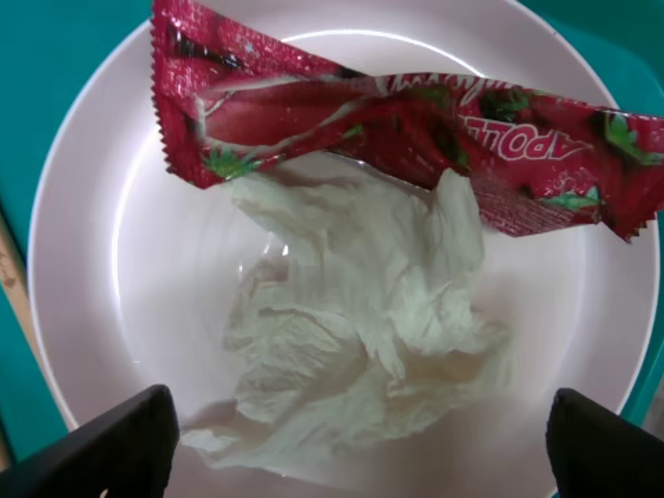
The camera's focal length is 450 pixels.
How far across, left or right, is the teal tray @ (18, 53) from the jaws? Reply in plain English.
That's 4.3 in left.

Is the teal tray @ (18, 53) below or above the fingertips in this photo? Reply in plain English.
The teal tray @ (18, 53) appears above the fingertips in the photo.

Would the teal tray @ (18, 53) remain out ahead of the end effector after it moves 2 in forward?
Yes.

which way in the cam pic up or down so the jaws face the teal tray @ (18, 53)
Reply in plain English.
Go up.

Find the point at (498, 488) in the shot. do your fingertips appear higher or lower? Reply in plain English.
In the shot, the fingertips appear higher than the point at (498, 488).

